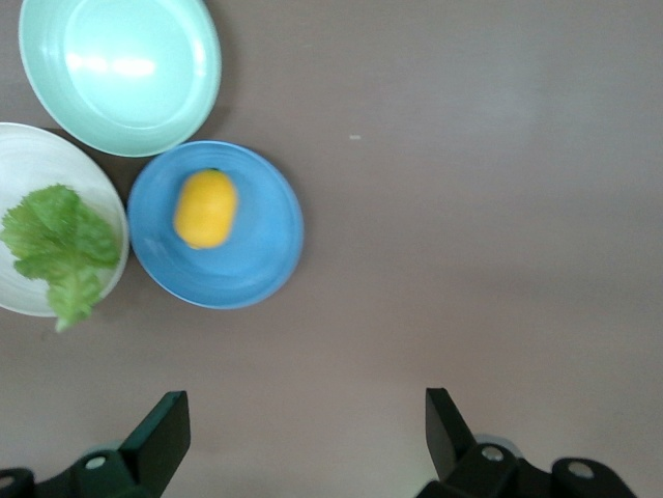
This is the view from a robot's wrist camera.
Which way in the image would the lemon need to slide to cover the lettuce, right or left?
left
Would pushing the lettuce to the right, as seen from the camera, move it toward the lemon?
yes
